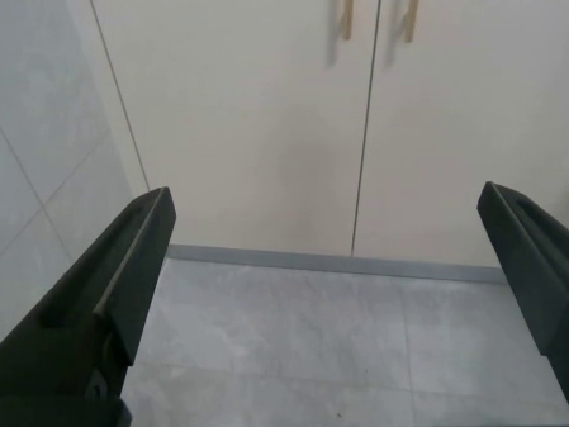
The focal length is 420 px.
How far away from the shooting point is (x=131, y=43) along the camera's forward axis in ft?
2.086

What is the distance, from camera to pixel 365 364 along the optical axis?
84.6 cm

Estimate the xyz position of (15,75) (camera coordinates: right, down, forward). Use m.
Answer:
(-0.325, -0.167, 0.507)

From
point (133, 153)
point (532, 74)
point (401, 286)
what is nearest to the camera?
point (532, 74)

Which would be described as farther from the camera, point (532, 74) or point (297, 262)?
point (297, 262)

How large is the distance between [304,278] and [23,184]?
0.634 metres

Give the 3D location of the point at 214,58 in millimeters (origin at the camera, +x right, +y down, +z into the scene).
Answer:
(-107, -238, 640)

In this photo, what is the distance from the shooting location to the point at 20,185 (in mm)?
526

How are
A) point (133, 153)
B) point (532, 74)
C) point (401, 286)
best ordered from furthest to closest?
point (401, 286), point (133, 153), point (532, 74)

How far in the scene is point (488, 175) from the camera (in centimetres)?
72.8

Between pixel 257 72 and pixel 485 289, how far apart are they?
0.731 meters

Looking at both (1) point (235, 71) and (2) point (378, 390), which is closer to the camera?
(1) point (235, 71)

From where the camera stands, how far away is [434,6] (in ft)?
1.822

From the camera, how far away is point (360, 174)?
764 millimetres

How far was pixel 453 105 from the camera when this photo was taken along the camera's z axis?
648mm

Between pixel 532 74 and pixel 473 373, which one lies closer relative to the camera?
pixel 532 74

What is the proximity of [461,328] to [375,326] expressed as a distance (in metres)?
0.191

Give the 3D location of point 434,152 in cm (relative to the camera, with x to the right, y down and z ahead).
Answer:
(26.1, -10.6, 71.3)

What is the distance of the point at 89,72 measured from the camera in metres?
0.665

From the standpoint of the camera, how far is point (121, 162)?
0.786 meters

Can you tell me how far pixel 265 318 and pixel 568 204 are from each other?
0.653m

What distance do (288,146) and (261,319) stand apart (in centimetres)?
41.0

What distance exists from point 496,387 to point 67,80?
0.937 m
